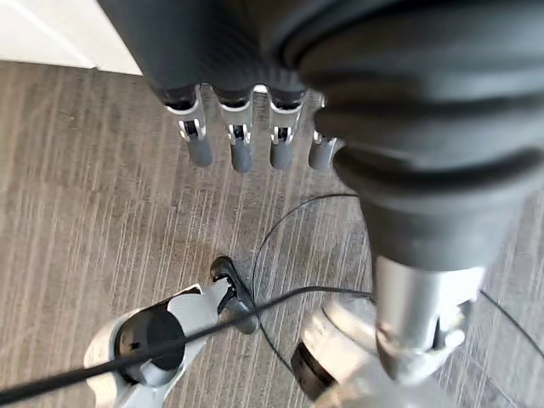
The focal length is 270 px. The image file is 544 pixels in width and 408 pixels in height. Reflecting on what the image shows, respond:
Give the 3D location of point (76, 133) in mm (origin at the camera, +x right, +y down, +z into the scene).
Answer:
(-541, -229, 715)

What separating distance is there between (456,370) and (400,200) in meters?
0.71

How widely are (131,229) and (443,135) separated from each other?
76.9 cm

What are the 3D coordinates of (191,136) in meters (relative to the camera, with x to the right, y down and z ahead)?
(-0.051, -0.049, 0.156)

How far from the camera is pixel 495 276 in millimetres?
567

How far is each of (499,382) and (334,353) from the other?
0.57 metres

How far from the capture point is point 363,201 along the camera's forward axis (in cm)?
7.3

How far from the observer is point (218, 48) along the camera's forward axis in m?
0.07

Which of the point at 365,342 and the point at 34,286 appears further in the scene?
the point at 34,286

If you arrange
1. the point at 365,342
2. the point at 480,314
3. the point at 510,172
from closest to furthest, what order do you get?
the point at 510,172
the point at 365,342
the point at 480,314

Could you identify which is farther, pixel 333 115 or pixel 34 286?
pixel 34 286

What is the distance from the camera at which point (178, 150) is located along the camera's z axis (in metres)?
0.67

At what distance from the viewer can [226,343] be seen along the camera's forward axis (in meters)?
0.66

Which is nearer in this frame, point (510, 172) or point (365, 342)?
point (510, 172)

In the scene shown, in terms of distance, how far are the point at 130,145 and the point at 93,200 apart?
179mm

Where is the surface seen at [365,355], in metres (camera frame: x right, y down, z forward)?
(0.076, 0.119, 0.233)

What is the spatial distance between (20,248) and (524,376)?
1287mm

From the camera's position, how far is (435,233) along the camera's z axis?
66 millimetres

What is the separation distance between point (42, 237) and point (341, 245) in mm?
809

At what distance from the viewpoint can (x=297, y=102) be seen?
0.14m

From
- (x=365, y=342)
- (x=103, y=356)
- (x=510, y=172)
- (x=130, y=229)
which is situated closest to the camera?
(x=510, y=172)

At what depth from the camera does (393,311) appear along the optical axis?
102mm

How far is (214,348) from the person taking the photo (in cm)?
66.3
